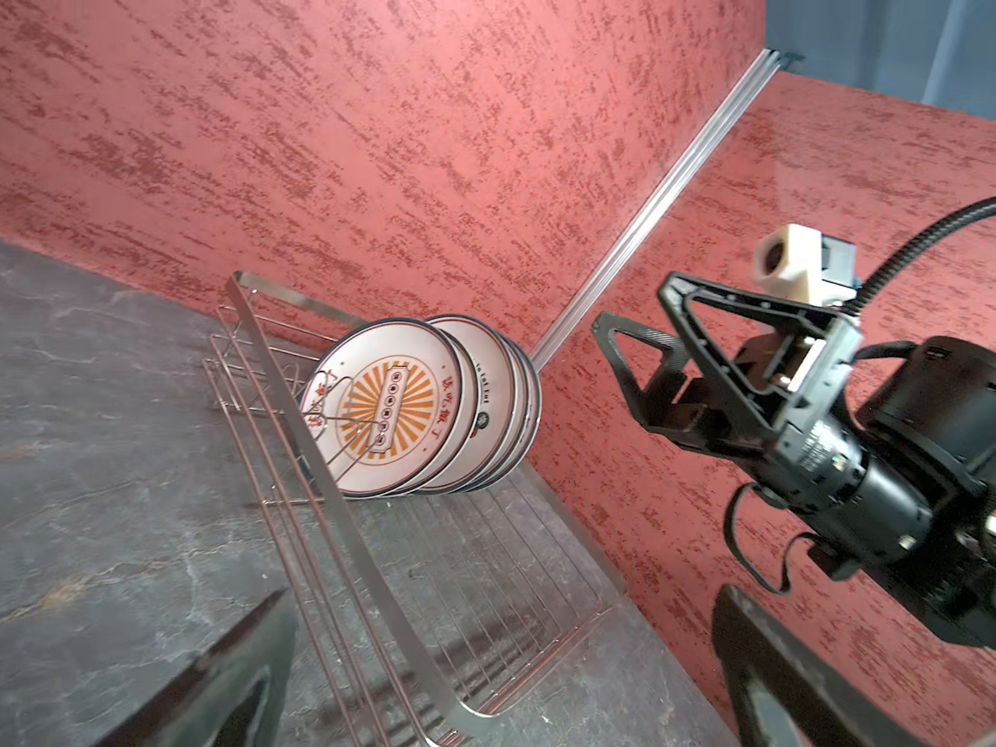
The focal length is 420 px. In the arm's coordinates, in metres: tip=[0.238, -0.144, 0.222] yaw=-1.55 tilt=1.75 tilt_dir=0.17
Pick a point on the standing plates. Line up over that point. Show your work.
Standing plates: at (389, 414)
Spot straight below the gripper: below the picture
Offset right in the picture: about -0.045 m
Offset up in the picture: about 0.320 m
Picture right, in the arm's axes = (cos(yaw), sin(yaw)) = (cos(-1.55), sin(-1.55)) = (0.021, -1.000)
Picture up, in the arm's axes = (-sin(yaw), cos(yaw)) = (1.000, 0.021)
Move = offset right * picture right + offset up * picture up = -0.045 * (0.021, -1.000) + 0.320 * (1.000, 0.021) = (0.319, 0.052) m
New position = tip + move = (0.238, -0.144) + (0.319, 0.052) = (0.557, -0.092) m
Distance to move = sqrt(0.319^2 + 0.052^2) = 0.323 m
Lined up already (within 0.02 m)? 0.323 >= 0.02, so no
